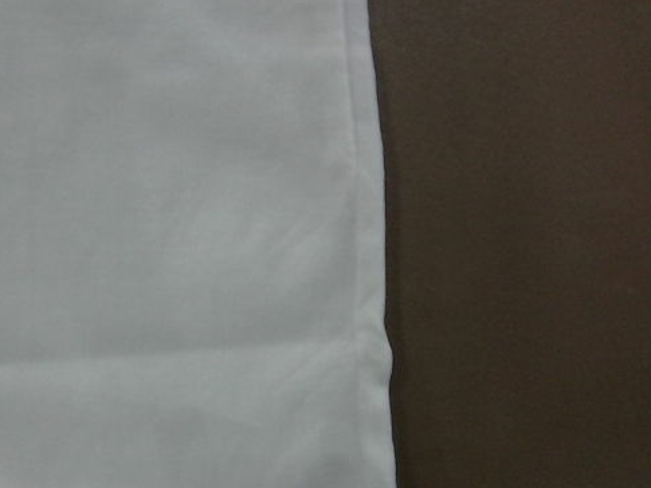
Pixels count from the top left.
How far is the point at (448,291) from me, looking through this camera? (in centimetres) 15.3 centimetres
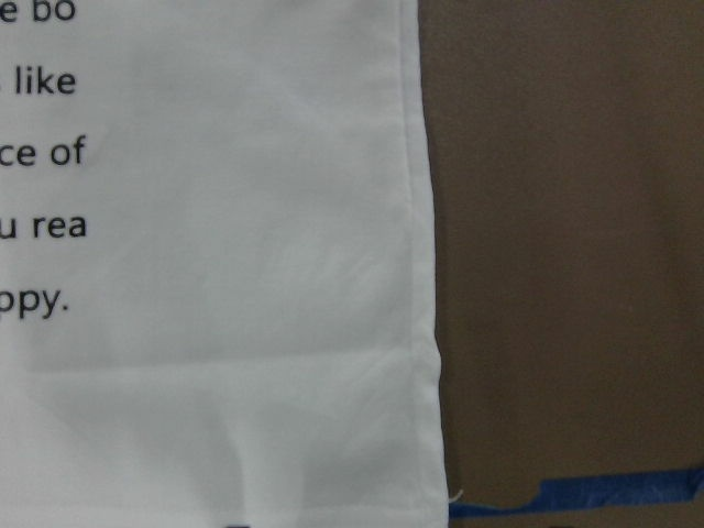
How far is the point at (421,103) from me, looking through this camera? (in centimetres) 15.7 centimetres
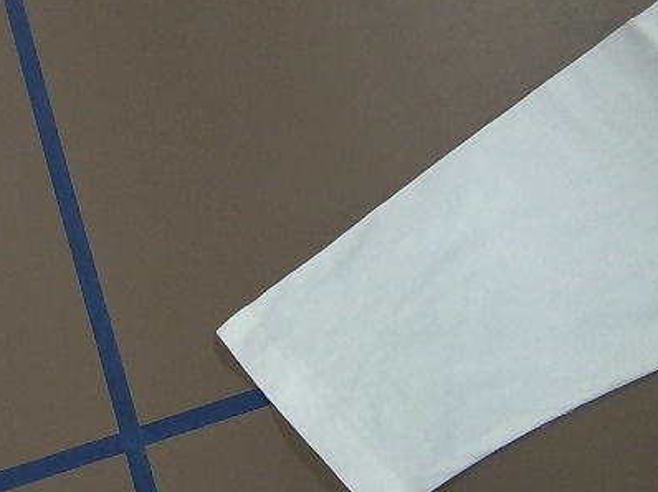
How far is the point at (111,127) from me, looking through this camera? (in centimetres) 41.3 centimetres
